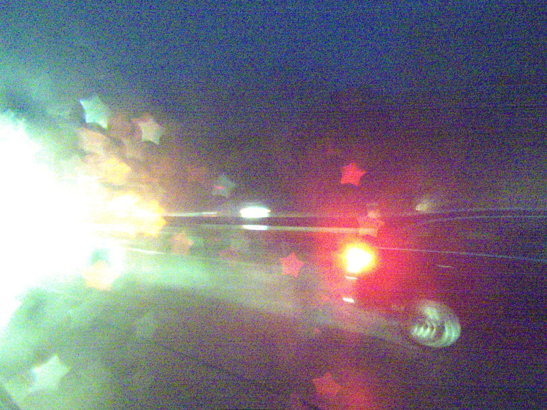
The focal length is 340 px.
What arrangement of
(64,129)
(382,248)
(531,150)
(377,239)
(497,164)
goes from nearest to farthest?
(382,248), (377,239), (531,150), (497,164), (64,129)

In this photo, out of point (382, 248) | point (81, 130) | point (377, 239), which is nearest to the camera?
point (382, 248)

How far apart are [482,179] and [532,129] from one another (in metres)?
5.25

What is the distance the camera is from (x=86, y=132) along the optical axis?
59294 millimetres

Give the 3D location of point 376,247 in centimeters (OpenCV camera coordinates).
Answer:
(116, 47, 395)

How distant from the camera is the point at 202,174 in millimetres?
41262

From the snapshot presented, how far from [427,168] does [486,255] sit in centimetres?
2445

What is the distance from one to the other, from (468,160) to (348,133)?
978 cm

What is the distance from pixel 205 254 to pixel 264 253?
1.90 m

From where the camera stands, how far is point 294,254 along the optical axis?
9291 millimetres

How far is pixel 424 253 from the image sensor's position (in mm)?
3717

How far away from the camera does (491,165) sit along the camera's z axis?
26.6 metres

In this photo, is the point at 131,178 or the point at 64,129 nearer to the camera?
the point at 131,178

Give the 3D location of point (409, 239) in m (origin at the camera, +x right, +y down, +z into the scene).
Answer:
(1.49, 0.37, 3.86)

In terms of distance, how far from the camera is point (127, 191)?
2704 cm

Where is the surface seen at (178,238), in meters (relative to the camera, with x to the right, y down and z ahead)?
(-3.48, 1.20, 12.30)

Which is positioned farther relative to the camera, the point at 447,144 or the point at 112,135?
the point at 112,135

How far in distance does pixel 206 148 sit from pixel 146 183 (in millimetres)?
13234

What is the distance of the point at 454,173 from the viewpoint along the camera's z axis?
80.3 ft

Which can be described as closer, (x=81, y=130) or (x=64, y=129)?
(x=81, y=130)

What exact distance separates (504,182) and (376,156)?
11052 millimetres

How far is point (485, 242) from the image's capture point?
3.42 metres

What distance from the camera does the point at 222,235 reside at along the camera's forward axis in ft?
33.9
